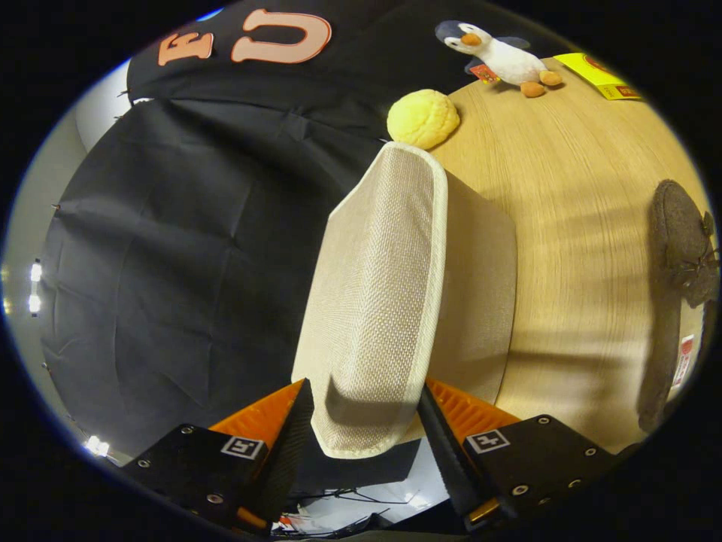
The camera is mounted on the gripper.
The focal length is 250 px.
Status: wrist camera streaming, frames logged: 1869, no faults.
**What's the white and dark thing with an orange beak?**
It's a plush penguin toy.

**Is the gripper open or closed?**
The gripper is open, with its two jaws apart.

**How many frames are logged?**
1869 frames

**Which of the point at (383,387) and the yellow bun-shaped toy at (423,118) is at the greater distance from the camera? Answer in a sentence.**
The yellow bun-shaped toy at (423,118) is deeper.

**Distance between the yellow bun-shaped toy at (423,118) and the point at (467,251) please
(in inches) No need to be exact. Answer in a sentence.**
The distance is about 14in.

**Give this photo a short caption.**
Robot gripper at a beige fabric box

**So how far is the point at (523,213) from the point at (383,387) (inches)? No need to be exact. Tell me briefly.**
About 11in apart.

